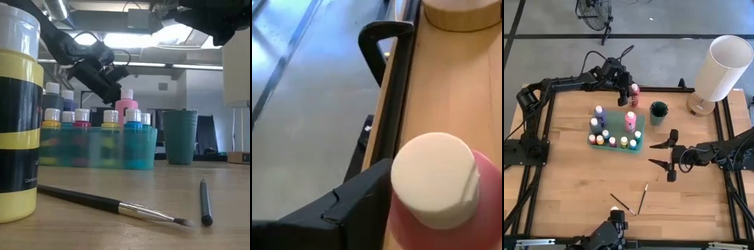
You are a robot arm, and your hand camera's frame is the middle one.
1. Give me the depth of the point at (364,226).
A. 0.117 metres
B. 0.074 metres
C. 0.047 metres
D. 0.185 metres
B
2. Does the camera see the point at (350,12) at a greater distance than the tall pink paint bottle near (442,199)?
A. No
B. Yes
B
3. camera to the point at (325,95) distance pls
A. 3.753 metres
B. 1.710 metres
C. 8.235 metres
B
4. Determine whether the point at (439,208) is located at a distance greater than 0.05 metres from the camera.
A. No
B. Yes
B
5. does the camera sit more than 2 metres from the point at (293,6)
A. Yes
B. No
A
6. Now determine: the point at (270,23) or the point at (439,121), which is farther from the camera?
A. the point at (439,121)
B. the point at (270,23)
B
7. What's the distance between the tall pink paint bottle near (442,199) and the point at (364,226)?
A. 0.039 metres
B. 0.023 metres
B
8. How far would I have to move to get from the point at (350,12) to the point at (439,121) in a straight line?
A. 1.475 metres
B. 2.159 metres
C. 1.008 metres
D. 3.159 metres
B
